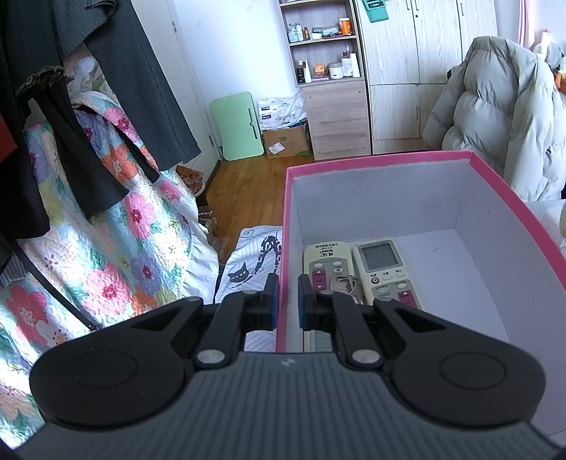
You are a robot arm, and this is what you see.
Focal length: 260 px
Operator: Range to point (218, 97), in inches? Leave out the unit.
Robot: 81
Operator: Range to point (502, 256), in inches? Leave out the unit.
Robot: 7
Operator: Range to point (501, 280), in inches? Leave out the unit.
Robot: 7
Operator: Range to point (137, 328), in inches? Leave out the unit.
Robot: 3
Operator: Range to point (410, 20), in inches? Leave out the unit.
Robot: 48
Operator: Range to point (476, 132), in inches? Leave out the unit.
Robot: 28
